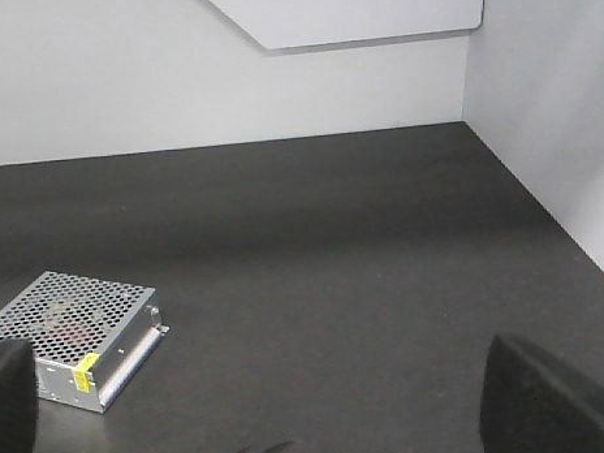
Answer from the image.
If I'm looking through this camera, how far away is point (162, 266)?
613 mm.
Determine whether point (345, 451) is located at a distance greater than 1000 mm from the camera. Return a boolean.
False
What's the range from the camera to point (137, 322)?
491 mm.
